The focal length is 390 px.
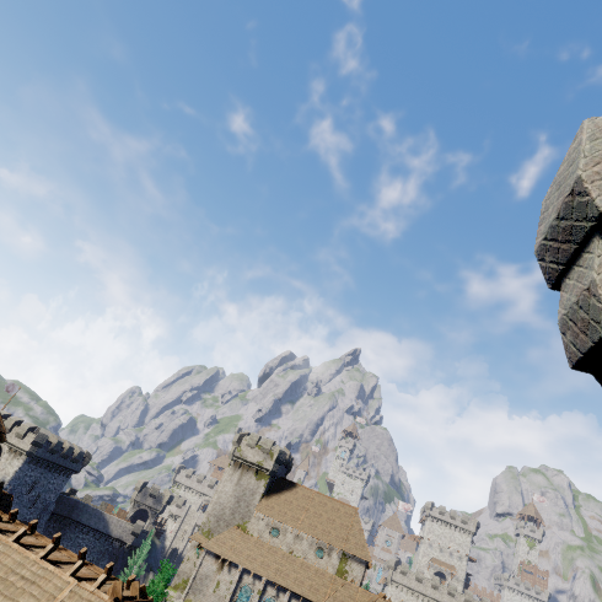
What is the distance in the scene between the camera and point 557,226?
527 centimetres

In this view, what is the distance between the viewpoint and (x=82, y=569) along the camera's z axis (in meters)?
13.6

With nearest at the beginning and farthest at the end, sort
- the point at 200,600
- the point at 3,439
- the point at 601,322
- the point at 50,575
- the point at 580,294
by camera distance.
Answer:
the point at 601,322
the point at 580,294
the point at 50,575
the point at 3,439
the point at 200,600

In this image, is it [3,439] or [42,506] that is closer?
[3,439]

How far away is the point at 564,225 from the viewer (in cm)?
510

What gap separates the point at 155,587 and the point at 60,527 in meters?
55.3

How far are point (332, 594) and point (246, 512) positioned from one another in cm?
1503

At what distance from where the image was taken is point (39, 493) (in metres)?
51.3

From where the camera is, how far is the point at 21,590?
11.1 m

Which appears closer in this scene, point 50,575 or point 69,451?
point 50,575

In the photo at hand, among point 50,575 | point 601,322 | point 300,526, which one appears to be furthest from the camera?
point 300,526

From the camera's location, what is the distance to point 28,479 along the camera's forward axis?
49286 mm

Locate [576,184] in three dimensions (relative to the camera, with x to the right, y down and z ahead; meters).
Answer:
(3.26, -1.33, 4.85)

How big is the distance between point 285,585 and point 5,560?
123ft

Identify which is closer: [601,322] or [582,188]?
[601,322]

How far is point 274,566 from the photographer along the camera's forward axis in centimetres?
4218

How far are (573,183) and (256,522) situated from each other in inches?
2080

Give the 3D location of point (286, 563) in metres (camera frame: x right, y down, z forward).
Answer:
(-1.67, 30.64, 42.73)

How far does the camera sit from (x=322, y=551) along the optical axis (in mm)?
45007

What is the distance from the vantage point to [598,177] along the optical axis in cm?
472

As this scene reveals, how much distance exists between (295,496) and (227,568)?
12.1m

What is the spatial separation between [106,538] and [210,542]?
2647 cm

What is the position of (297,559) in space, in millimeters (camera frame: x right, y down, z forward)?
(-395, 30566, 43287)
